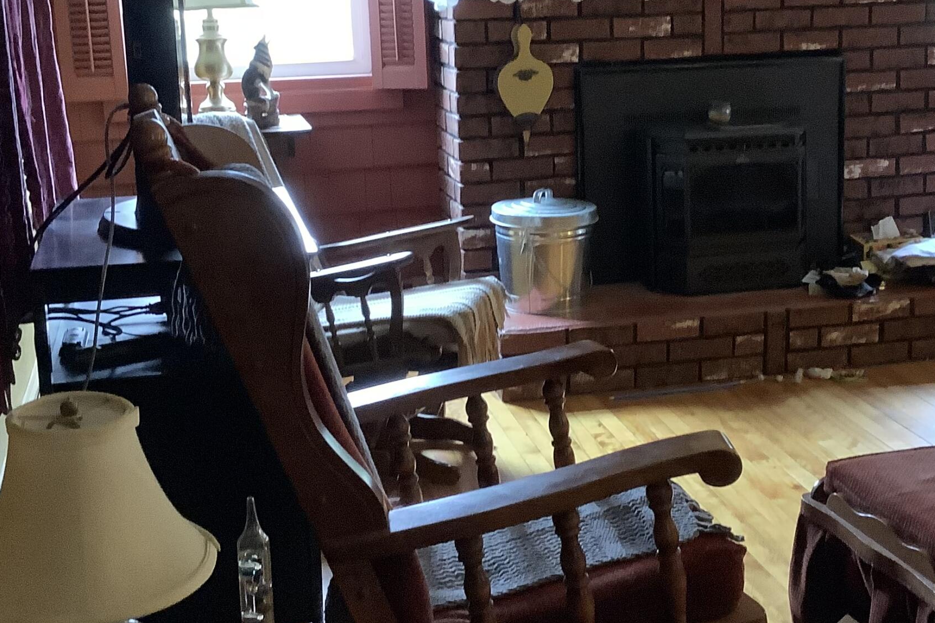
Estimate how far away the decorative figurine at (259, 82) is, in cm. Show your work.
Edge pixels: (258, 41), (275, 126)
Real size: about 28.9 cm
Size in the image = sqrt((275 - 258)^2 + (126 - 41)^2) = 87 px
Focal length: about 1490 px
Distance from the camera = focal length * real size / size in the image = 1490 * 28.9 / 87 = 495.0 cm
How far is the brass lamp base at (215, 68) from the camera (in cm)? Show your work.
Edge pixels: (206, 14), (217, 112)
Real size: about 31.2 cm
Size in the image = sqrt((217 - 206)^2 + (112 - 14)^2) = 99 px
Distance from the camera = focal length * real size / size in the image = 1490 * 31.2 / 99 = 469.6 cm
